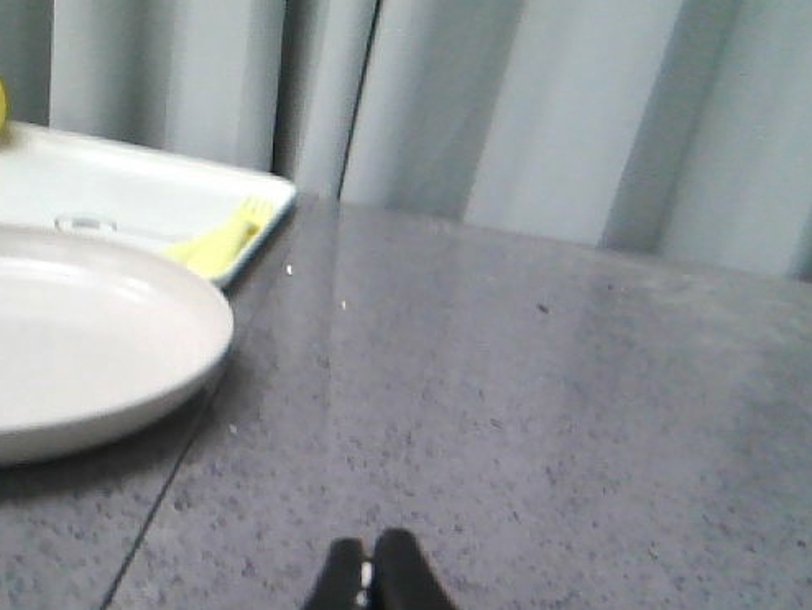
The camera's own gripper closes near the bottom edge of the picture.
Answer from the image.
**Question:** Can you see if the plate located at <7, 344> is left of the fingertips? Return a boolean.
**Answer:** True

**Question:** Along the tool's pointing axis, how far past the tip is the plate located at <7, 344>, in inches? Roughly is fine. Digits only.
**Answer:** 9

